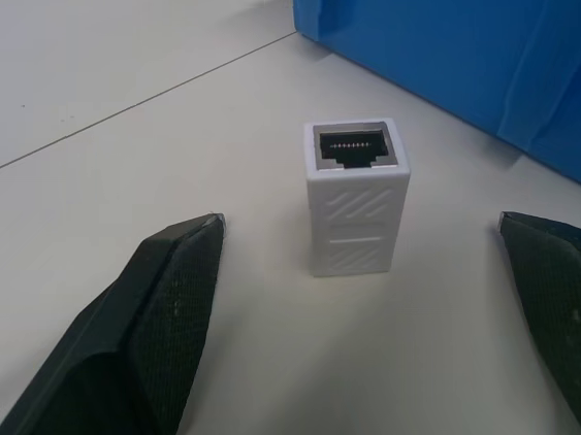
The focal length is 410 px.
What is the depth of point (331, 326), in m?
0.09
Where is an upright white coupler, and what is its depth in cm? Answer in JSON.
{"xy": [355, 198], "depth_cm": 8.2}
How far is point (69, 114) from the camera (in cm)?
14.8
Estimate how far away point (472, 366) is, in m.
0.09
